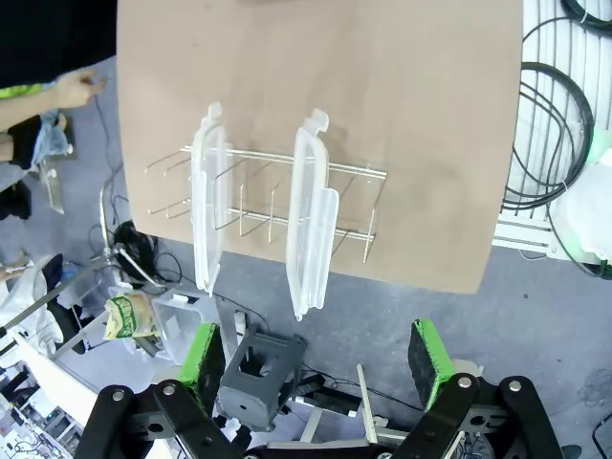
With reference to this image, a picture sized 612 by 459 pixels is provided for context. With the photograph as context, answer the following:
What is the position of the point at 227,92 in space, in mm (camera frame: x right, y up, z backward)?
(-109, 188, -442)

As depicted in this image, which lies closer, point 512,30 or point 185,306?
point 512,30

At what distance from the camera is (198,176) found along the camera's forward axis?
1.036ft

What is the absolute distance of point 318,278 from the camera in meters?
0.321

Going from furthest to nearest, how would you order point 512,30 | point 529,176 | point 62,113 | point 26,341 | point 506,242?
1. point 62,113
2. point 26,341
3. point 506,242
4. point 529,176
5. point 512,30

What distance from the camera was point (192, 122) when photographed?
1.568 ft

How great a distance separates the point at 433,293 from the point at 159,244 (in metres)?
1.497

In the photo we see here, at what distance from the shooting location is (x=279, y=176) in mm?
470

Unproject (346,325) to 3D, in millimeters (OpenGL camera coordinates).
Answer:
(199, -475, -1674)

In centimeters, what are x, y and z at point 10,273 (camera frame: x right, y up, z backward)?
(-305.2, -44.5, -261.7)

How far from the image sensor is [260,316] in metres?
1.843

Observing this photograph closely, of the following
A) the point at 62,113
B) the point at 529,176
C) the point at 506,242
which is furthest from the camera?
the point at 62,113

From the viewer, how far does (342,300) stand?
5.326 feet

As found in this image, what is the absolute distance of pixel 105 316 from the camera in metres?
2.227

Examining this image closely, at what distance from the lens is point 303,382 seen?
1.883 metres

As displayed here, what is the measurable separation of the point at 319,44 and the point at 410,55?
11.0 centimetres

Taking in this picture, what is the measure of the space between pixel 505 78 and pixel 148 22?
506mm

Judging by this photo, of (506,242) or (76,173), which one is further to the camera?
(76,173)

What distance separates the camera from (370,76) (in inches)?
14.93

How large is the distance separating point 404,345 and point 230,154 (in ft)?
4.715

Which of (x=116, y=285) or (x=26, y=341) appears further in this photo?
(x=116, y=285)

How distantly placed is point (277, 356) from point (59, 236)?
1.993m

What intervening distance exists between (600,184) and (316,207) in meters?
0.456
